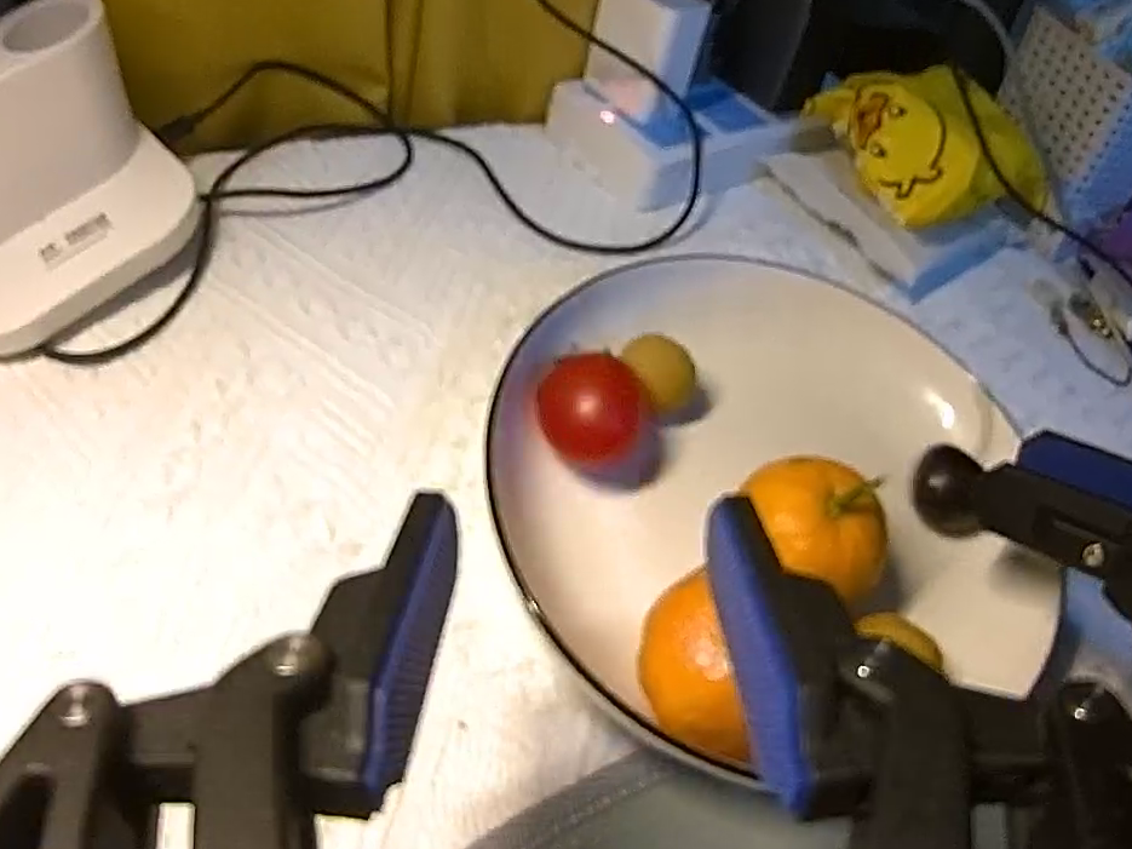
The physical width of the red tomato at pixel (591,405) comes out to 2.9 centimeters.
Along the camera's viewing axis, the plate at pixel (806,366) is 24.8 centimeters out.
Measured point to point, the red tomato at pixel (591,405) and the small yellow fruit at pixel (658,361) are 3.2 centimeters apart.
